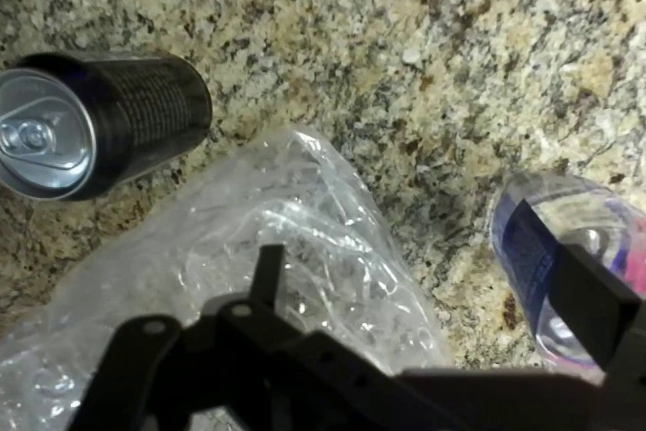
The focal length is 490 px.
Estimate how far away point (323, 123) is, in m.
0.303
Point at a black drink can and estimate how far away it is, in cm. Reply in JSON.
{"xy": [155, 105], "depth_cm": 23.6}
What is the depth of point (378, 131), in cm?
30.0
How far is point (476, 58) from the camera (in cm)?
28.0
